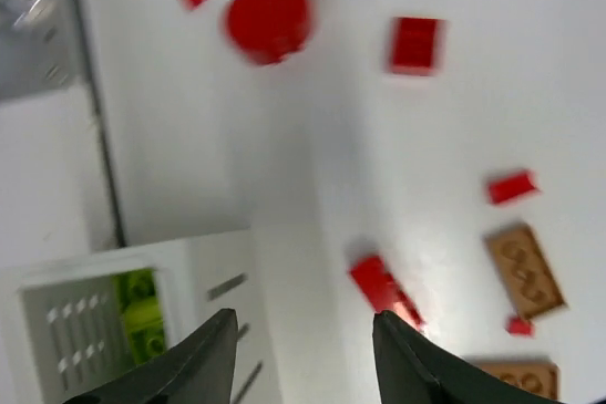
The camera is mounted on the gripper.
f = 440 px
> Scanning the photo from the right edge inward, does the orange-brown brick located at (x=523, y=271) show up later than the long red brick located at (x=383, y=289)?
No
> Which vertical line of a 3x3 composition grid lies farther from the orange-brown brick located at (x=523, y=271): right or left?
Left
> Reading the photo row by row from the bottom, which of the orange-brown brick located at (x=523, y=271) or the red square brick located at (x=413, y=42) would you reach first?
The orange-brown brick
